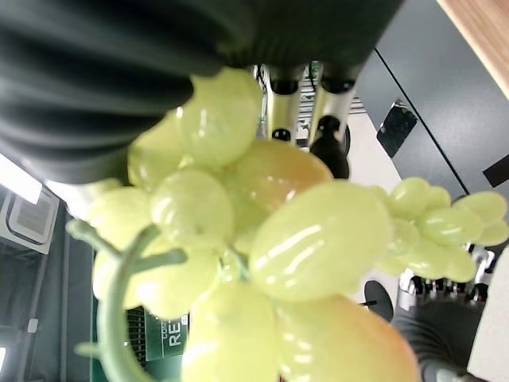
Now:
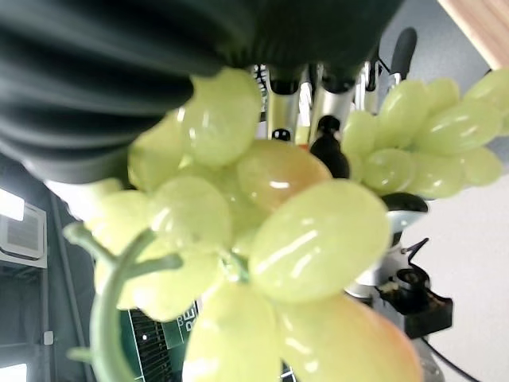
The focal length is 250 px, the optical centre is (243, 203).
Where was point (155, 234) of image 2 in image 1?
moved
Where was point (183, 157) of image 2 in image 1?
moved
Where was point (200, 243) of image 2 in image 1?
moved
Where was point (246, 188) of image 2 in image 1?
moved
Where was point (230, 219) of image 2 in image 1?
moved
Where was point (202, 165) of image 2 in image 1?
moved
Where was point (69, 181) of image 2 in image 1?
on the gripper
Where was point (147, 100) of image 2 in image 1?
on the gripper
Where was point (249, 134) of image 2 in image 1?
on the gripper
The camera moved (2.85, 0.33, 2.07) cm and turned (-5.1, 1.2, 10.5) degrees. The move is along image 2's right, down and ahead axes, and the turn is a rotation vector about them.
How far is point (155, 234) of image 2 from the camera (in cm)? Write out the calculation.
Same point in image 1: it moved, so can't triangulate
Depth ~ 7.0 cm
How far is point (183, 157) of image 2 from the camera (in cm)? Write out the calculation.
Same point in image 1: it moved, so can't triangulate
Depth ~ 8.2 cm
